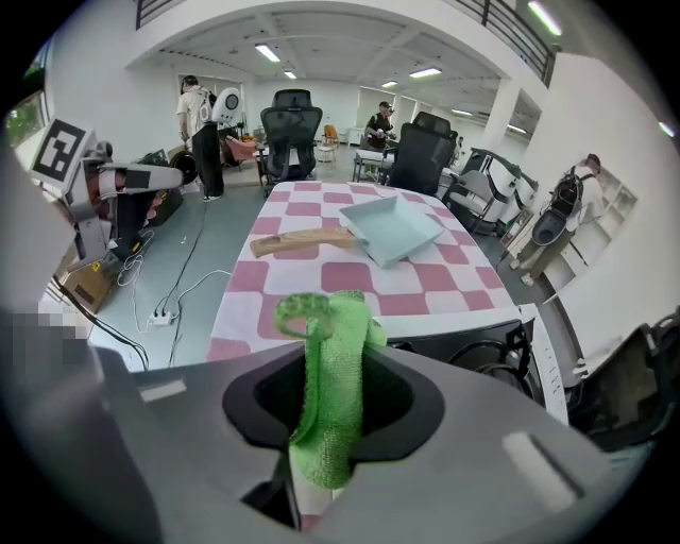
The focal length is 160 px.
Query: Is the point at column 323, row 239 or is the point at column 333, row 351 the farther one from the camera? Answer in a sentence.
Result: That would be the point at column 323, row 239.
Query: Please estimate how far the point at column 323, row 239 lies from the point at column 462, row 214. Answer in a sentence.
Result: That's roughly 2.51 m.
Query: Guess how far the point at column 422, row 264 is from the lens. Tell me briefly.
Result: Approximately 0.30 m.
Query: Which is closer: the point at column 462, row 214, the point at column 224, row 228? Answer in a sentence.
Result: The point at column 224, row 228 is nearer the lens.
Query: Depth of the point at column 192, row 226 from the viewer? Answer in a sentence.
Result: The depth is 1.42 m.
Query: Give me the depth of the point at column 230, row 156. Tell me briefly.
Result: Approximately 3.17 m.
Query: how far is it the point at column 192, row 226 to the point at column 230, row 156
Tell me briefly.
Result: Around 3.17 m.
